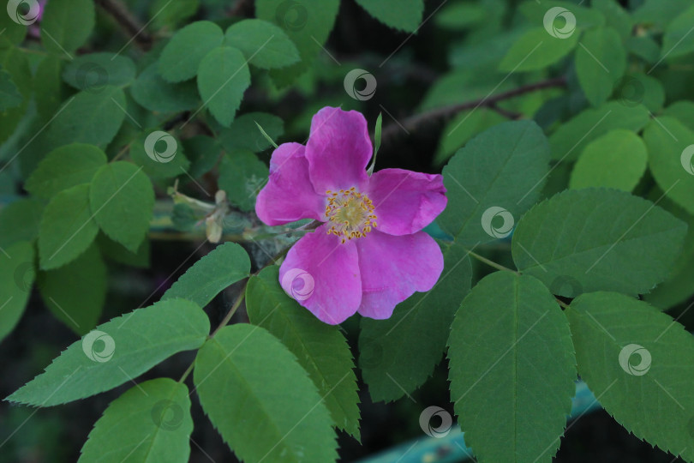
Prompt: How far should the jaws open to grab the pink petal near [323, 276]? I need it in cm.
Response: 2.0

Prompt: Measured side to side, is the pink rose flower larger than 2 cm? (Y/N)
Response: Y.

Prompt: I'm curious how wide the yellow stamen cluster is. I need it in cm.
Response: 1.2

